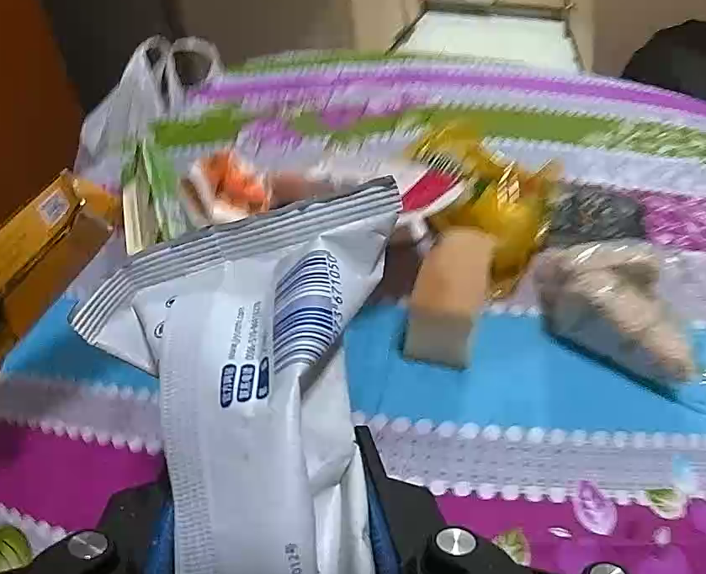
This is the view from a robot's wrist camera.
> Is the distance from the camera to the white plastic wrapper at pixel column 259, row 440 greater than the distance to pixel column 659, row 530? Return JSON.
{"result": false}
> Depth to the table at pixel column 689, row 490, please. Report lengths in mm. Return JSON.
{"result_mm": 156}
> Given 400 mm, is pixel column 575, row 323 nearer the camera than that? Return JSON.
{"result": true}
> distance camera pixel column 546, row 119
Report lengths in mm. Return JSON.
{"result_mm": 378}
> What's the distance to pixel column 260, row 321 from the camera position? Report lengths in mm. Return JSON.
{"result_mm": 97}
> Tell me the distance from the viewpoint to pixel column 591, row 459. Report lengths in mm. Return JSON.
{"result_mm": 173}
